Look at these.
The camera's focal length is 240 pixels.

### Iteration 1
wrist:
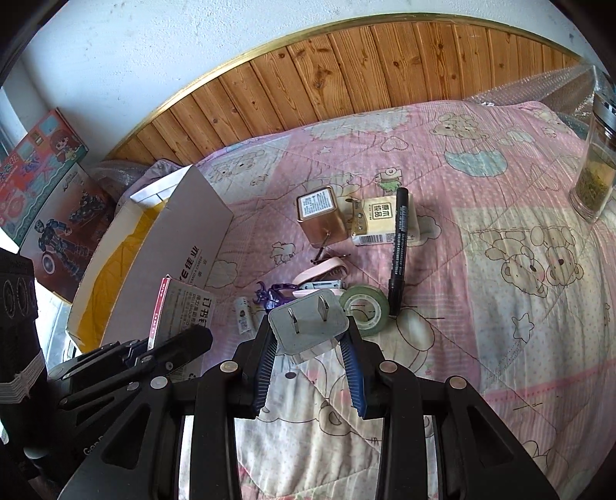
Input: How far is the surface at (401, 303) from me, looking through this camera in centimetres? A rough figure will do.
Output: 21 cm
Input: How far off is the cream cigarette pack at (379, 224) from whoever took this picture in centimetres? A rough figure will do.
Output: 25 cm

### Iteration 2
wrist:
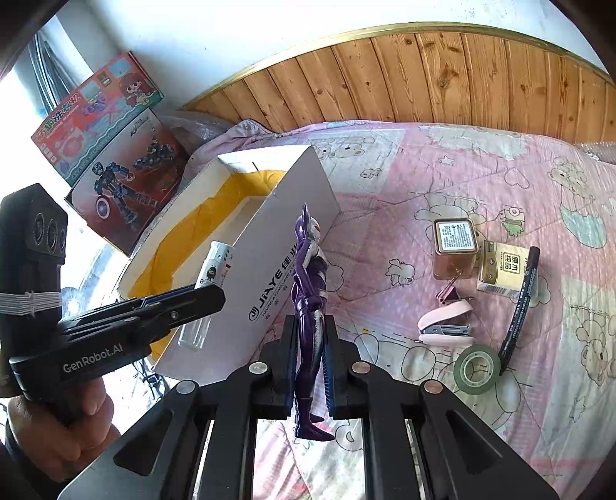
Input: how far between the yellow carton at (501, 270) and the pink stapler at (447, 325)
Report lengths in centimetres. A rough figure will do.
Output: 8 cm

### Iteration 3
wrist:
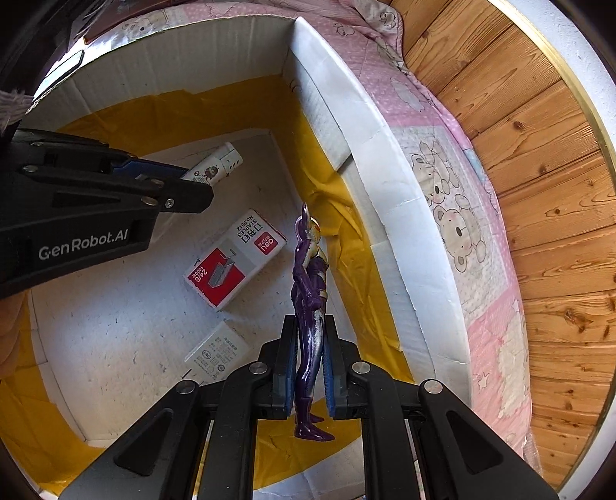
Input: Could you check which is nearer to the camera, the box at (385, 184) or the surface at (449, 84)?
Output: the box at (385, 184)
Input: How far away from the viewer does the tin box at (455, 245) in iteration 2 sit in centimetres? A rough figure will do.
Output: 20 cm
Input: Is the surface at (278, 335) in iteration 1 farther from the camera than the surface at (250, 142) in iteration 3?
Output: nope

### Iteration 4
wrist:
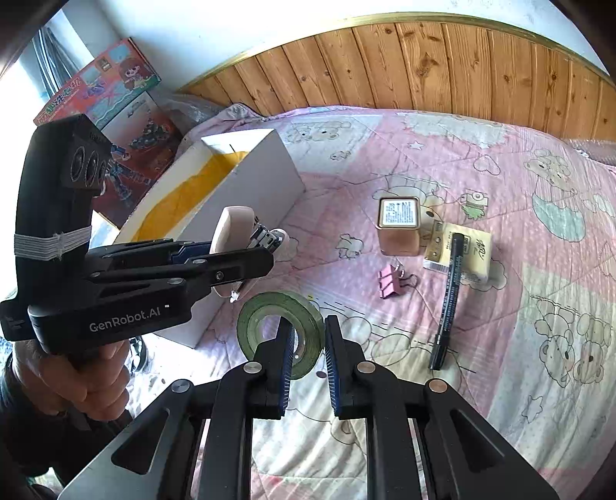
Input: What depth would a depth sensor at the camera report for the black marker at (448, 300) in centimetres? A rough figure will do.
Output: 19 cm
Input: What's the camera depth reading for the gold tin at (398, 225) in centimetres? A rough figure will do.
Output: 22 cm
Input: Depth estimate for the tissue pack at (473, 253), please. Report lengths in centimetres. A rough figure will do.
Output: 20 cm
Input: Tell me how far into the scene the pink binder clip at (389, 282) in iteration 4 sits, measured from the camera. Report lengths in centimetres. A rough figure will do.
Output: 24 cm
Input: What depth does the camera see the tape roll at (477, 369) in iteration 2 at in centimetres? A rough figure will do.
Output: 17 cm

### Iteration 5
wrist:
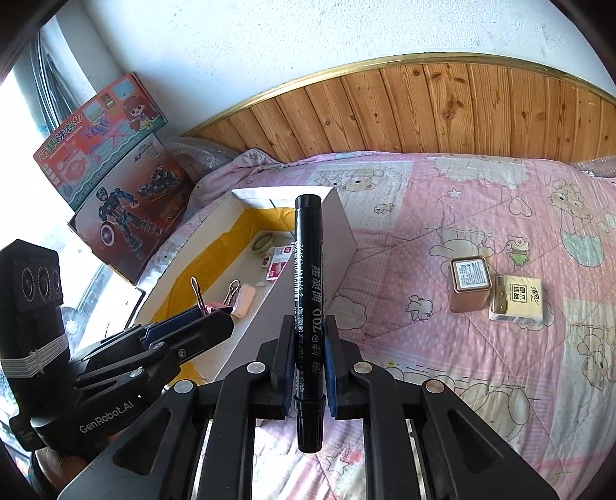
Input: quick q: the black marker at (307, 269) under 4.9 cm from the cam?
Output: nope
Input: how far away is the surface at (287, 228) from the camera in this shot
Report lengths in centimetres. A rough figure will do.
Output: 42 cm
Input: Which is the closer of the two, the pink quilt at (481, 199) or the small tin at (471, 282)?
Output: the small tin
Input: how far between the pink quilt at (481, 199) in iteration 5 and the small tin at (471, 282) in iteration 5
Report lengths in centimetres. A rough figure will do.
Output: 21 cm
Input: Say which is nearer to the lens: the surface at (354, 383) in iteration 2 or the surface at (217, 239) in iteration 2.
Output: the surface at (354, 383) in iteration 2
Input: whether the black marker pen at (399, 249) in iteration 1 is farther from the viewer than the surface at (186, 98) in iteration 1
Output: nope
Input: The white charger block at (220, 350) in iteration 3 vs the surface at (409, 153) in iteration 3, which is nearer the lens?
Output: the white charger block at (220, 350) in iteration 3
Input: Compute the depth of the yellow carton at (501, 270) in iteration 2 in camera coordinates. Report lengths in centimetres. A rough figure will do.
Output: 18 cm
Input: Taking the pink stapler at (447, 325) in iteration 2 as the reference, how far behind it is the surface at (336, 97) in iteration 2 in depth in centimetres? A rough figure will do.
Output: 27 cm
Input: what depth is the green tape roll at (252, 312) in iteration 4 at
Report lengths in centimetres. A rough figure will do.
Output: 12 cm
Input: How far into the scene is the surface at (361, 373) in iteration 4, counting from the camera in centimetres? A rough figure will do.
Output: 7 cm
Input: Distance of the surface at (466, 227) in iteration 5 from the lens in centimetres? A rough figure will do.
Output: 31 cm
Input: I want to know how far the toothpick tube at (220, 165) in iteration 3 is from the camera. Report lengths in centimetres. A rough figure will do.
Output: 13 cm
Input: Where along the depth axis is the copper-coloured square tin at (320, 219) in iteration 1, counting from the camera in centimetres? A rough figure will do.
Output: 25 cm
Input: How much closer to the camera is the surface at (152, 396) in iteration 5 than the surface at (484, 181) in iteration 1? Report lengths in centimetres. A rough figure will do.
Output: 17 cm
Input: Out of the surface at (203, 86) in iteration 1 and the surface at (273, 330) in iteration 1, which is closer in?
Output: the surface at (273, 330) in iteration 1
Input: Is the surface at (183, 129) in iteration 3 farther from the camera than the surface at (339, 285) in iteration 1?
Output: nope
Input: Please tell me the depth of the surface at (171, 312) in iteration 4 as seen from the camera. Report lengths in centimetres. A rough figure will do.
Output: 9 cm
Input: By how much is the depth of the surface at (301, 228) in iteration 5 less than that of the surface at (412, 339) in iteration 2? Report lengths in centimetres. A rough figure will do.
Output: 10 cm
